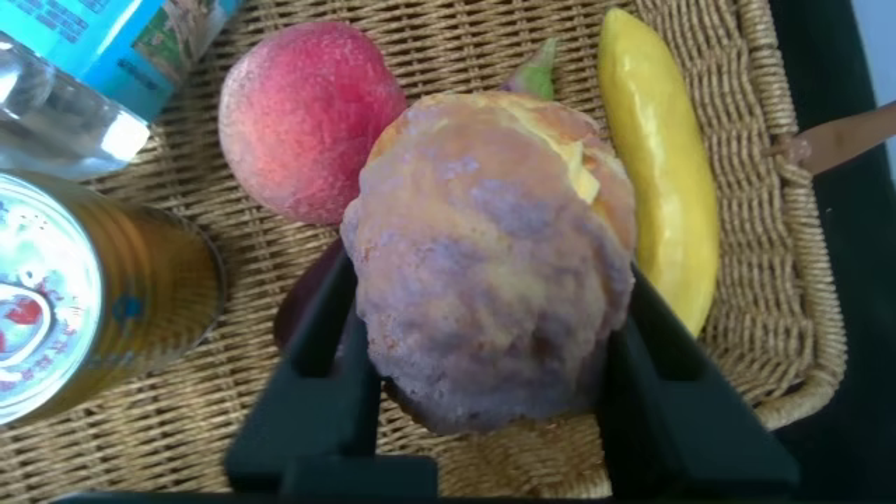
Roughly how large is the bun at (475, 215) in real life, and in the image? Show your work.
Real size ≈ 7.7 cm
Edge pixels: (424, 99), (563, 412)
Size in the image = sqrt((563 - 424)^2 + (412 - 99)^2) = 342 px
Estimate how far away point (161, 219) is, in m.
0.16
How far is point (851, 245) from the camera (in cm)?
25.5
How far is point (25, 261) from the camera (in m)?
0.11
